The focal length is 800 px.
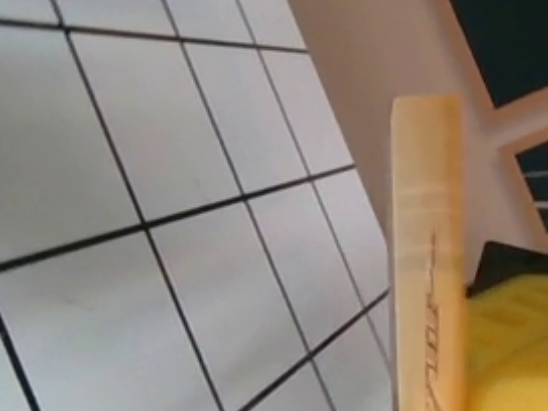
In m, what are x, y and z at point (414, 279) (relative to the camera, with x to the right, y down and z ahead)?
(0.020, 0.010, 0.110)

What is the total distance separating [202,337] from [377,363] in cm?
19.2

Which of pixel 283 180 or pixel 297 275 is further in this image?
pixel 283 180

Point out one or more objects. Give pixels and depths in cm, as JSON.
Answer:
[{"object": "card", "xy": [424, 289], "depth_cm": 11.2}]

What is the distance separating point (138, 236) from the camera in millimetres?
376

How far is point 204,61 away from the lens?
1.617 feet

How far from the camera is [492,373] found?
132mm

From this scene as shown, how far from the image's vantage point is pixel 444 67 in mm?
674

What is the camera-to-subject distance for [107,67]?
40.5 centimetres

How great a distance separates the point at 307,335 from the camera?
1.560ft

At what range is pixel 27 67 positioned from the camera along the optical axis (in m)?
0.36

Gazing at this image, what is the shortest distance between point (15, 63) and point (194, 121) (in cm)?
12.3

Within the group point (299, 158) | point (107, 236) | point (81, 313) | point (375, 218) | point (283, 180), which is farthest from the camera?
point (375, 218)

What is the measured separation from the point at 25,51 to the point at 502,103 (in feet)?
1.39

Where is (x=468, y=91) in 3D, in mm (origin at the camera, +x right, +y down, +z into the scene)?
(167, -98, 668)

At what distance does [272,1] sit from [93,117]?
0.28 metres

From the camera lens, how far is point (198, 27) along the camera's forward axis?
19.76 inches
